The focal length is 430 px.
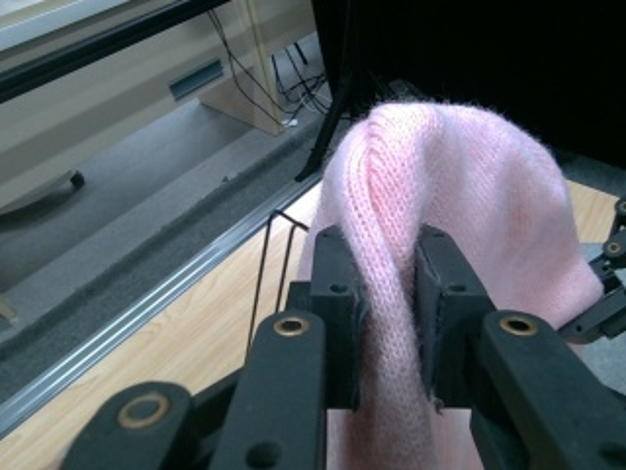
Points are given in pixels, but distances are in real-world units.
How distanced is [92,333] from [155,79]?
79.9cm

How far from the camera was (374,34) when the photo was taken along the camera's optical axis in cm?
156.8

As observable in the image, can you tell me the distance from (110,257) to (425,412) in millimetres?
1549

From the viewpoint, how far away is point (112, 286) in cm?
137.9

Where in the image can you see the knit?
[454, 185]

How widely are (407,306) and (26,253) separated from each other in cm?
178.7

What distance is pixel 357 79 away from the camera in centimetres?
149.1

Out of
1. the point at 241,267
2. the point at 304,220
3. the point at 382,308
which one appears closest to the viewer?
the point at 382,308

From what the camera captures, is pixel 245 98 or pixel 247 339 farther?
pixel 245 98

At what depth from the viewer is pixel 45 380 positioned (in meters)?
1.18

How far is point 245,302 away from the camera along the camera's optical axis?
51.9cm

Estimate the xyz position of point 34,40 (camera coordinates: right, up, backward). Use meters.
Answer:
(-0.693, 0.486, -1.093)

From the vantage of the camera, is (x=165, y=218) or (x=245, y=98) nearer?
(x=165, y=218)

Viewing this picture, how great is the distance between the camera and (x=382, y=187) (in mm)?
98

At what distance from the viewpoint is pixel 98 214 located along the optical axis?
1635 millimetres

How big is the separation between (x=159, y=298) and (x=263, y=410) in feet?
4.44

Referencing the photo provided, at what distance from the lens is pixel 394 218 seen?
0.315 feet

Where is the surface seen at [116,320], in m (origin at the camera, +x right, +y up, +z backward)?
(-0.578, -0.251, -1.285)
